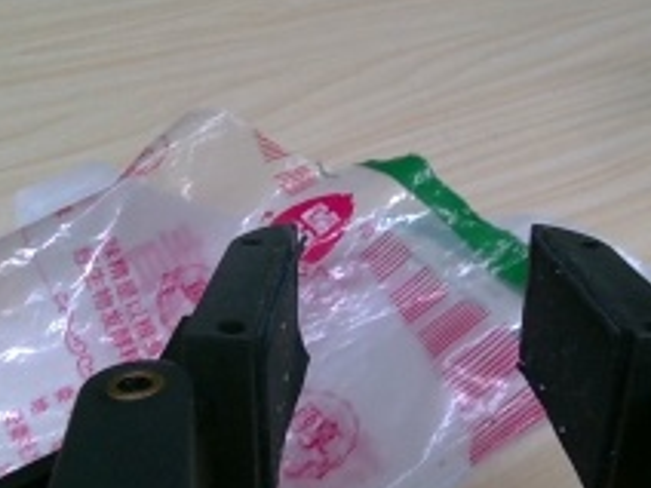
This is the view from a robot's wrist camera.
- point (391, 379) z distance from camera: 14.3 cm
- camera range gap point (148, 185) over point (250, 382): 8.9 cm
- point (265, 29) depth value: 31.1 cm
- point (265, 29) / point (148, 185) distance: 16.9 cm
- range to point (62, 360): 14.1 cm
